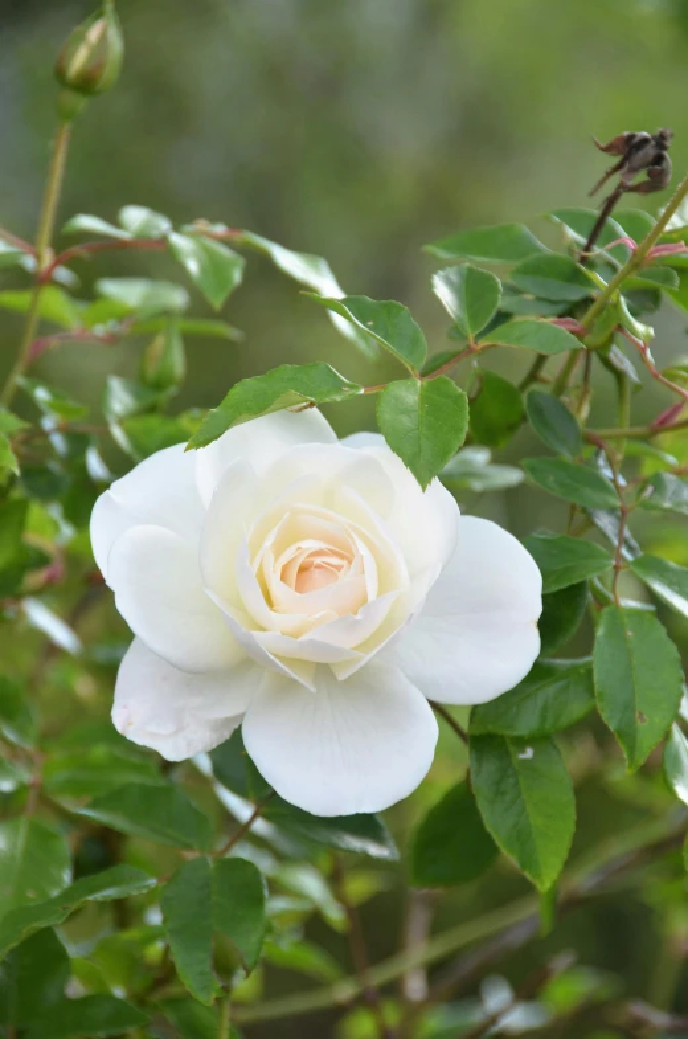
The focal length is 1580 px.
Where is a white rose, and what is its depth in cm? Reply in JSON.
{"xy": [306, 609], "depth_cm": 27.3}
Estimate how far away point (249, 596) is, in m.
0.27
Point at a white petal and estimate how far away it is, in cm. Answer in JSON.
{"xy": [342, 740], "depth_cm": 27.4}
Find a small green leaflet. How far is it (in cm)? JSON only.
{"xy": [274, 396], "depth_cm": 27.2}
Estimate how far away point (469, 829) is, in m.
0.34
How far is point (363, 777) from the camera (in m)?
0.27
